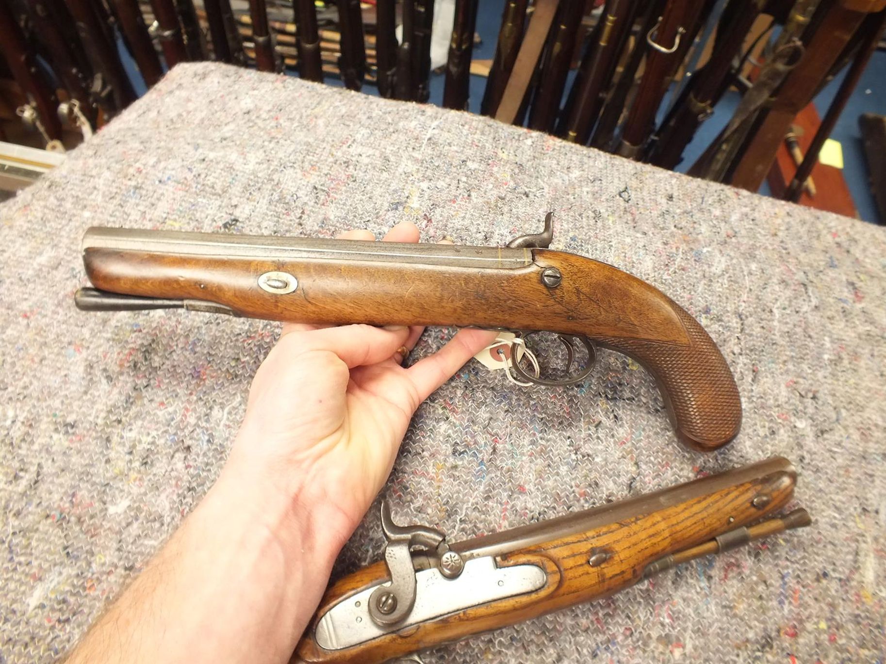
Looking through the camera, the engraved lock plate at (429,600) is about 0.31 m away.
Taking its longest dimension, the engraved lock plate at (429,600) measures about 0.12 m.
